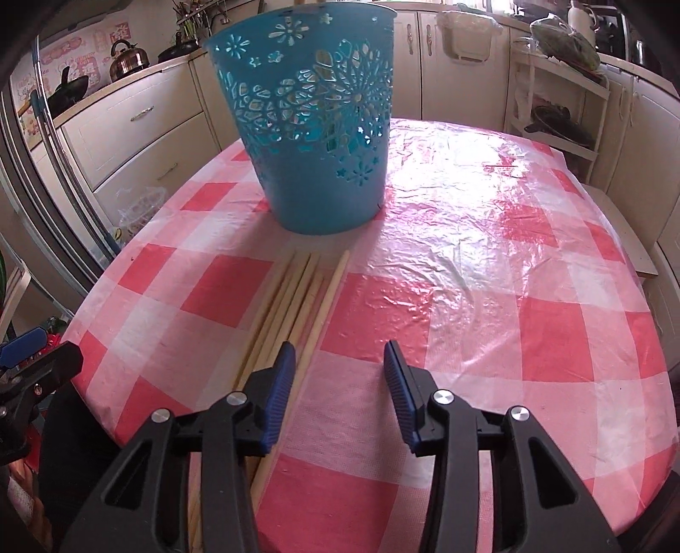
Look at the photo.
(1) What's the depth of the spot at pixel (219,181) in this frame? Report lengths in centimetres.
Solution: 28.3 centimetres.
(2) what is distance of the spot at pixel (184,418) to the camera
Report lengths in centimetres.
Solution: 7.0 centimetres.
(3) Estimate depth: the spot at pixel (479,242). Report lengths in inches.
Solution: 6.7 inches.
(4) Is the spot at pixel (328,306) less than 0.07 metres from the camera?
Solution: No.
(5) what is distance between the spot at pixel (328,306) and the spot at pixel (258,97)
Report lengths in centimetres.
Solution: 12.7 centimetres.
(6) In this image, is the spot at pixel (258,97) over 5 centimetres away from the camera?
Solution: Yes.
